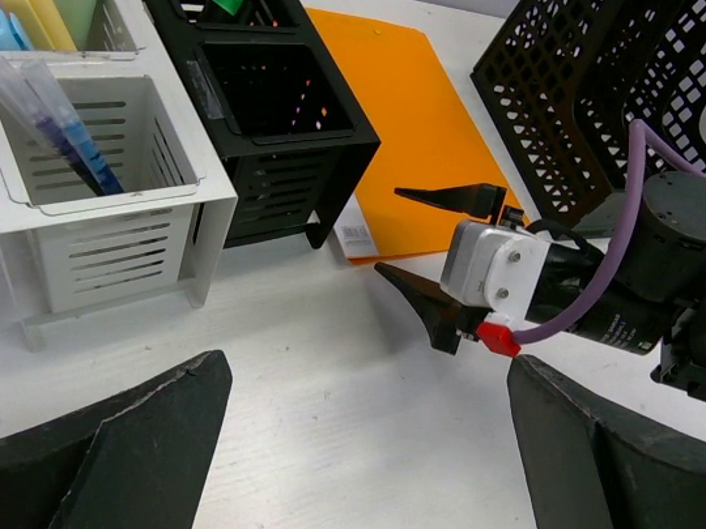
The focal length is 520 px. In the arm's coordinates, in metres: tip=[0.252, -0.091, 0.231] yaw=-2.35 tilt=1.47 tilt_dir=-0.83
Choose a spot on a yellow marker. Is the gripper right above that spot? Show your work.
Yellow marker: pixel (52, 34)
Going straight down, the gripper lands at: (231, 506)
Error right in the picture ≈ -0.154 m
Error up in the picture ≈ 0.209 m
Picture right, in the arm's axes = (cos(yaw), sin(yaw)) = (cos(-2.35), sin(-2.35)) = (-0.703, -0.711)
Picture up, in the arm's axes = (-sin(yaw), cos(yaw)) = (0.711, -0.703)
Move = error right × picture right + error up × picture up = -0.154 × (-0.703, -0.711) + 0.209 × (0.711, -0.703) = (0.257, -0.037) m
New position = tip + move = (0.252, -0.091) + (0.257, -0.037) = (0.509, -0.128) m
Distance to move = √(0.257² + (-0.037)²) = 0.260 m
Lined up (within 0.02 m)? 0.260 ≥ 0.02, so no
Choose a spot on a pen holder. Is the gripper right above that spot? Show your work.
Pen holder: pixel (239, 73)
Going straight down, the gripper lands at: (231, 506)
Error right in the picture ≈ -0.056 m
Error up in the picture ≈ 0.248 m
Picture right, in the arm's axes = (cos(yaw), sin(yaw)) = (cos(-2.35), sin(-2.35)) = (-0.703, -0.711)
Picture up, in the arm's axes = (-sin(yaw), cos(yaw)) = (0.711, -0.703)
Move = error right × picture right + error up × picture up = -0.056 × (-0.703, -0.711) + 0.248 × (0.711, -0.703) = (0.216, -0.135) m
New position = tip + move = (0.252, -0.091) + (0.216, -0.135) = (0.468, -0.226) m
Distance to move = √(0.216² + (-0.135)²) = 0.255 m
Lined up (within 0.02 m)? 0.255 ≥ 0.02, so no
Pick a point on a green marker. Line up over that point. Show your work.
Green marker: pixel (225, 13)
Going straight down, the gripper lands at: (231, 506)
Error right in the picture ≈ -0.076 m
Error up in the picture ≈ 0.302 m
Picture right, in the arm's axes = (cos(yaw), sin(yaw)) = (cos(-2.35), sin(-2.35)) = (-0.703, -0.711)
Picture up, in the arm's axes = (-sin(yaw), cos(yaw)) = (0.711, -0.703)
Move = error right × picture right + error up × picture up = -0.076 × (-0.703, -0.711) + 0.302 × (0.711, -0.703) = (0.268, -0.158) m
New position = tip + move = (0.252, -0.091) + (0.268, -0.158) = (0.520, -0.249) m
Distance to move = √(0.268² + (-0.158)²) = 0.311 m
Lined up before the move (within 0.02 m)? 0.311 ≥ 0.02, so no
